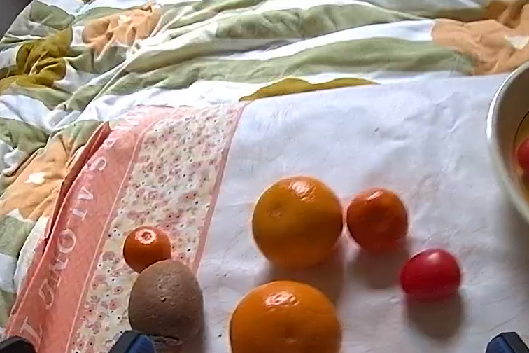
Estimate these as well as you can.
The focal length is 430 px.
Query: If you scanned the image starting at its right edge, which would you reach last, the red tomato at 430,274 or the orange at 283,328?
A) the red tomato
B) the orange
Result: B)
Query: In a Ken Burns effect going from the orange at 283,328 to the red tomato at 430,274, does the view drift left or right?
A) right
B) left
Result: A)
